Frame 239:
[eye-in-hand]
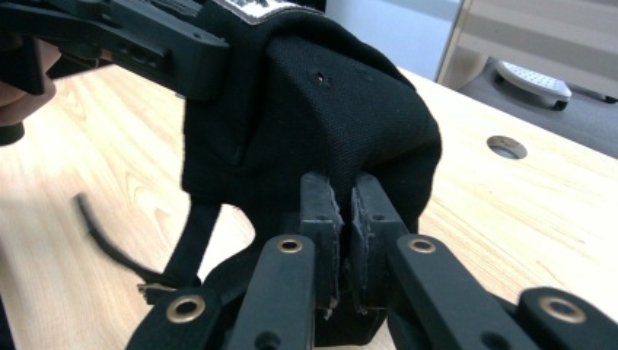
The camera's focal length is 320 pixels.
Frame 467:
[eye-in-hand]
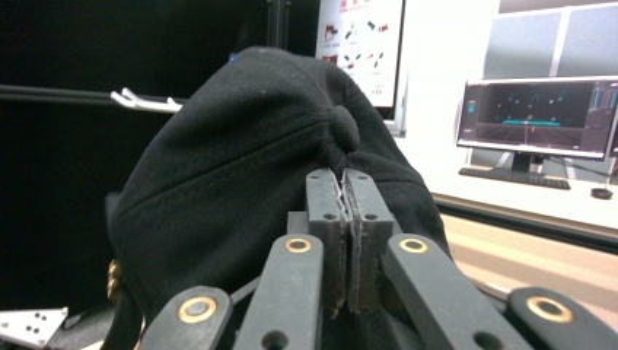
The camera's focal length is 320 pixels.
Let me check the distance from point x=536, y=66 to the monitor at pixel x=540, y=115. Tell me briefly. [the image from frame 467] Straight line: 458 millimeters.
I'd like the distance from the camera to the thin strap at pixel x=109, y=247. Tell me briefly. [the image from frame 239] Depth: 283 millimeters.
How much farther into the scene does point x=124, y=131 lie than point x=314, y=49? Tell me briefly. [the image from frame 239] Just about 286 millimeters.
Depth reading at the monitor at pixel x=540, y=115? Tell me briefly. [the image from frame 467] Around 1422 millimeters.
